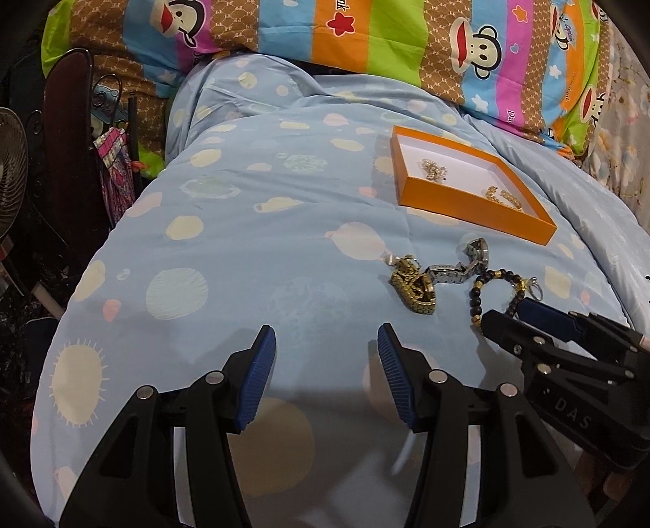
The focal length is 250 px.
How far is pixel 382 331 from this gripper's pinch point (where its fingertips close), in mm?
31

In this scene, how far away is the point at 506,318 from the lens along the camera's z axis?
116 mm

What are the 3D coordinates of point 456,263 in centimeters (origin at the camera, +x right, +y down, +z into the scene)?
(10.7, 0.0, 18.4)

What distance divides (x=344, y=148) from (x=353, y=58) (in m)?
0.352

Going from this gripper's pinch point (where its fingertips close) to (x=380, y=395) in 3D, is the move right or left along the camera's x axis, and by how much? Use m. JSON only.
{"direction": "right", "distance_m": 0.029}

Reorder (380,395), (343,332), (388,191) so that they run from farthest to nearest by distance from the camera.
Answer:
(388,191), (343,332), (380,395)

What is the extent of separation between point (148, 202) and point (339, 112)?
37.7 centimetres

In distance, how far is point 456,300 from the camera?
0.160 metres

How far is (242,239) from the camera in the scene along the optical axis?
0.185 meters

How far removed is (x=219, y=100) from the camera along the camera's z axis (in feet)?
1.439

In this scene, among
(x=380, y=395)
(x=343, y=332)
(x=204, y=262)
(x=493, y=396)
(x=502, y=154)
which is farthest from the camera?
(x=502, y=154)

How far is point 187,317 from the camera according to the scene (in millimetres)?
136

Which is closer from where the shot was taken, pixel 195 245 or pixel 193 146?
pixel 195 245

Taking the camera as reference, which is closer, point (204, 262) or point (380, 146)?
point (204, 262)

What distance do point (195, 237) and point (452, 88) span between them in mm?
718

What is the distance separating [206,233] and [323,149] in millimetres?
204

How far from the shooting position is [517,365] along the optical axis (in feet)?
0.405

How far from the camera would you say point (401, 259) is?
173mm

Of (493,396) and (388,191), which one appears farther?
(388,191)

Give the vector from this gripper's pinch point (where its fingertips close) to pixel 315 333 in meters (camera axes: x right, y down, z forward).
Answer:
(-0.005, 0.005, 0.008)

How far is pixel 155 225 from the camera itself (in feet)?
0.621

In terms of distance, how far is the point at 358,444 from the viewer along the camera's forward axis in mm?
97

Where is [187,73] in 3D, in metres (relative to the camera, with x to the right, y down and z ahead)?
(-0.354, -0.489, 0.428)

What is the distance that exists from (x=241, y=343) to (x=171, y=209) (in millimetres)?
160

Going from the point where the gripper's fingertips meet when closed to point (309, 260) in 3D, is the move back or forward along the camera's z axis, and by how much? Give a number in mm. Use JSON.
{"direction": "forward", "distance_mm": 45}

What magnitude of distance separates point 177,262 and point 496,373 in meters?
0.234

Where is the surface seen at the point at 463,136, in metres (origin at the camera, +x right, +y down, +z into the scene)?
(0.288, -0.266, 0.414)
